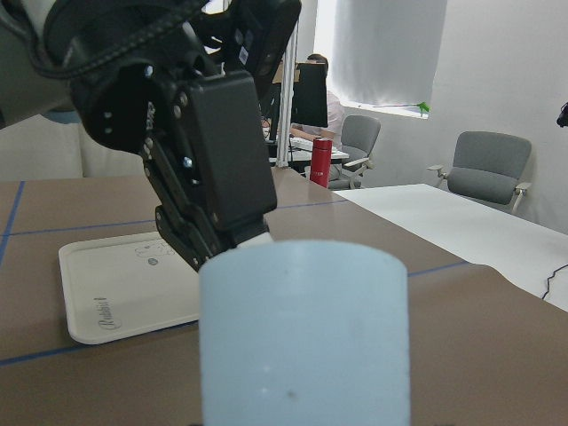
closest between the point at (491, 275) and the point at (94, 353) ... The point at (94, 353)
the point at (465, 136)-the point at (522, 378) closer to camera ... The point at (522, 378)
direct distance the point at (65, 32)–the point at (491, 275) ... 75.9 cm
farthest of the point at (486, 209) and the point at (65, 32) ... The point at (486, 209)
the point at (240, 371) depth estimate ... 13.6 cm
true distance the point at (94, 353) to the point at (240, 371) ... 42.6 cm
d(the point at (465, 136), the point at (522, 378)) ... 256.8 cm
